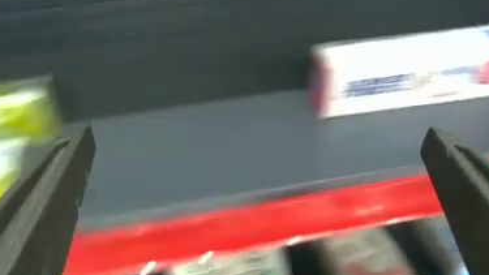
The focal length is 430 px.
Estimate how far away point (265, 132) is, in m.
0.40
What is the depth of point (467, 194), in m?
0.10
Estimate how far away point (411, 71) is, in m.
0.40
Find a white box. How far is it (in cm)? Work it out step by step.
Pixel: (419, 67)
Edge pixels: (418, 33), (426, 105)
Size in pixels = √((426 − 418)² + (105 − 33)²) = 72 px
True size ≈ 6.8 cm
Distance = focal length × true size ÷ size in pixels = 430 × 6.8 ÷ 72 = 40.6 cm
